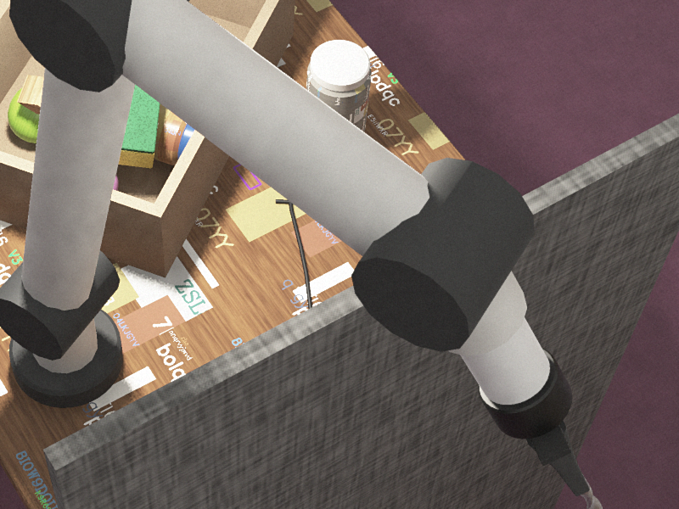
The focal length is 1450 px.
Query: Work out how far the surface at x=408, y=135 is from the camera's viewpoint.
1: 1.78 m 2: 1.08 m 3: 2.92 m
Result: 1
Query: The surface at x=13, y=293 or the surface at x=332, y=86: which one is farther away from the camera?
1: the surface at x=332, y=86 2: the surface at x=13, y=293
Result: 1
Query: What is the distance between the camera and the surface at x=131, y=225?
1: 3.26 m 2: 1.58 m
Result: 2
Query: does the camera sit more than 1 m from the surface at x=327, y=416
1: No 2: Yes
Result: 2
